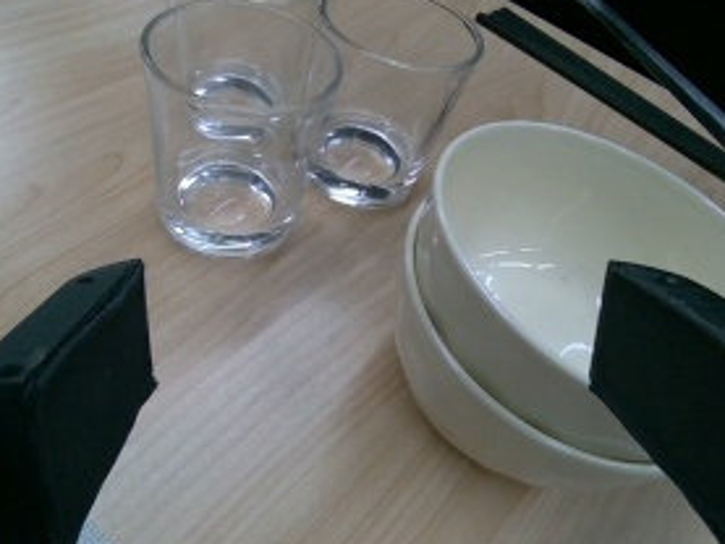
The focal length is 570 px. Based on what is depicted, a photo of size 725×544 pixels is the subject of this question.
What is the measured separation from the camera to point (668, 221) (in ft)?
0.717

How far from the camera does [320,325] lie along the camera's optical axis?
238 mm

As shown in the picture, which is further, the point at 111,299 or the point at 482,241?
the point at 482,241

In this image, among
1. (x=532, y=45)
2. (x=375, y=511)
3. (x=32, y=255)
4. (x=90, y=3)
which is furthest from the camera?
(x=532, y=45)

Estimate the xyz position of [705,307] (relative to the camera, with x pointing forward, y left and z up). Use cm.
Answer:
(8.2, -4.7, -0.5)

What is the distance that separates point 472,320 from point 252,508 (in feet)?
0.322

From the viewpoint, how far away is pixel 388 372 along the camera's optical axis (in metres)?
0.233

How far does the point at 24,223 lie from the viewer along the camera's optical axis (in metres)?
0.231

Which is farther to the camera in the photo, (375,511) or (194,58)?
(194,58)

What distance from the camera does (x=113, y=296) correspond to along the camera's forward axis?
0.082 m

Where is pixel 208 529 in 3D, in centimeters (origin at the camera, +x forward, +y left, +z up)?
(17.9, 4.9, -8.2)

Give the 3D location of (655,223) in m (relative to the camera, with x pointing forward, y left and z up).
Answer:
(0.221, -0.110, 0.018)

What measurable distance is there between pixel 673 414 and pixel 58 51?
1.132ft

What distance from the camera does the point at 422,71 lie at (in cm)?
22.7

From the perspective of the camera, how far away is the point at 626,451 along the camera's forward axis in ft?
0.505

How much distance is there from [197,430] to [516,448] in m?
0.107

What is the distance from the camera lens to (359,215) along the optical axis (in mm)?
285

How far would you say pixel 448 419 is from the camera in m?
0.186

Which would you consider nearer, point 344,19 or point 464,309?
point 464,309

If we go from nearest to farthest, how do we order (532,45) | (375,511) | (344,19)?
(375,511) < (344,19) < (532,45)

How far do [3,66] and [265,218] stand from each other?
185mm

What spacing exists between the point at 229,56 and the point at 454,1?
30.0cm

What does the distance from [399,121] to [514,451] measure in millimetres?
146
